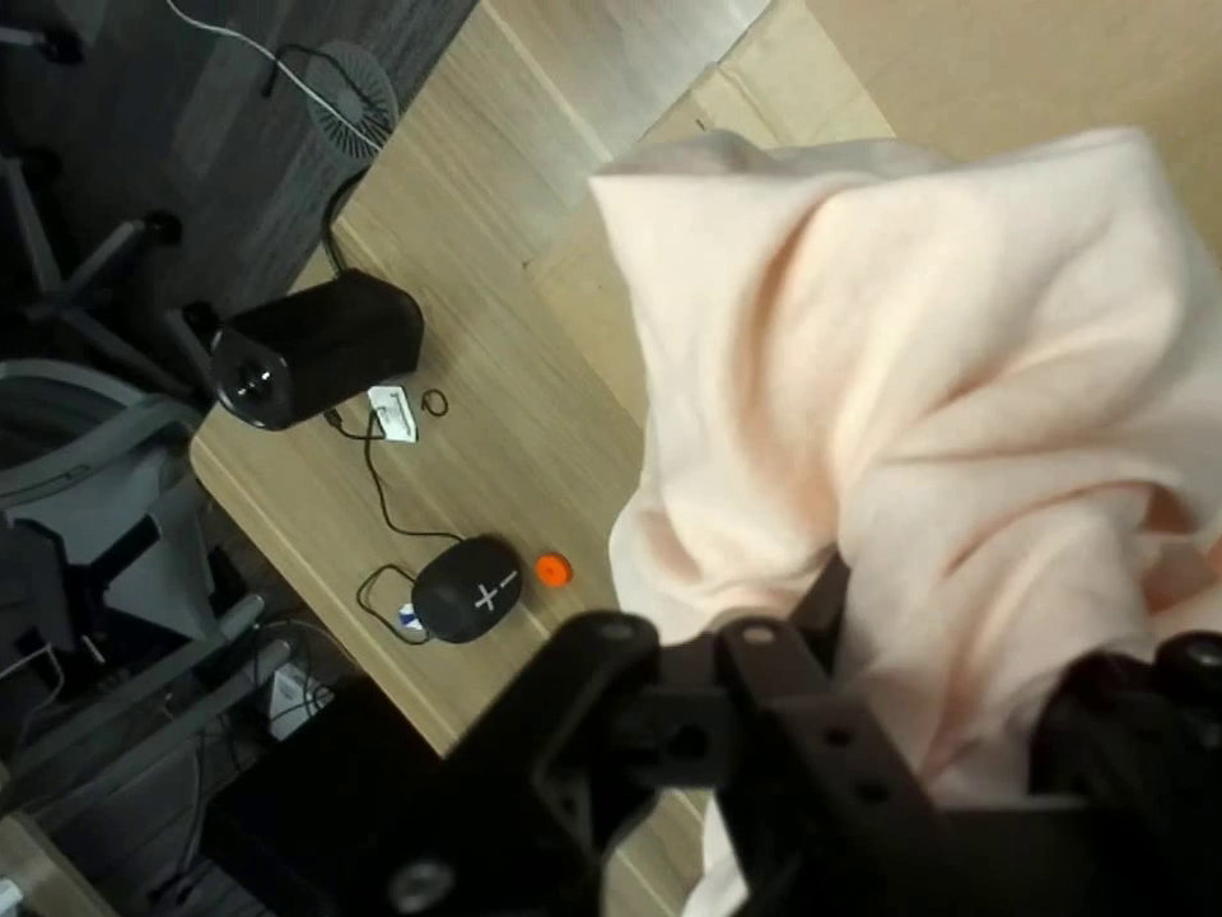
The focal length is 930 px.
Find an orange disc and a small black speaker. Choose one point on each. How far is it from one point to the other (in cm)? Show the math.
Orange disc: at (551, 564), depth ≈ 101.6 cm
Small black speaker: at (331, 339), depth ≈ 87.4 cm
Gap in the image plane ≈ 28.9 cm
Depth gap = 101.6 - 87.4 = 14.2 cm
Total distance = √(gap in the image plane² + depth gap²) = √(28.9² + 14.2²) = 32.2 cm
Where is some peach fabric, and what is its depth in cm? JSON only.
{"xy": [959, 403], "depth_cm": 14.3}
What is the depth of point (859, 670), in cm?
12.6
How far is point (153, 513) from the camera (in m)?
1.649
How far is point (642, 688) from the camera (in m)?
0.112
